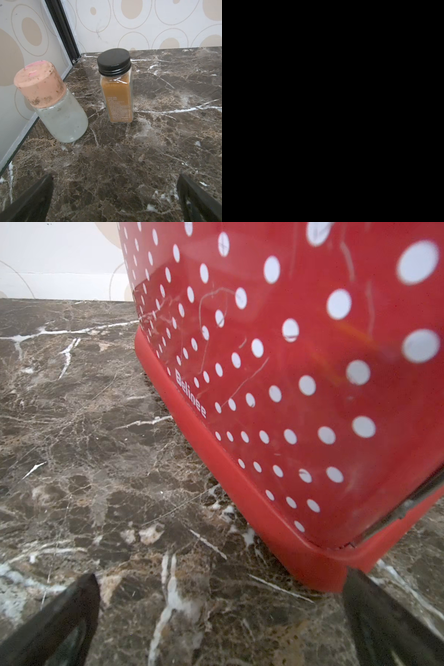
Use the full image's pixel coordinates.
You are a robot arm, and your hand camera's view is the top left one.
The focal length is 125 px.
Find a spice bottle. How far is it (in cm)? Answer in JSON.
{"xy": [117, 96], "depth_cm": 17.1}
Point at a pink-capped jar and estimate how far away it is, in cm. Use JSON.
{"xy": [57, 107], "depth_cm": 16.2}
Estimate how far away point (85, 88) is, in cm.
29.8
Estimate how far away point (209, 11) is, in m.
0.311
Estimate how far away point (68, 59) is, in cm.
44.0
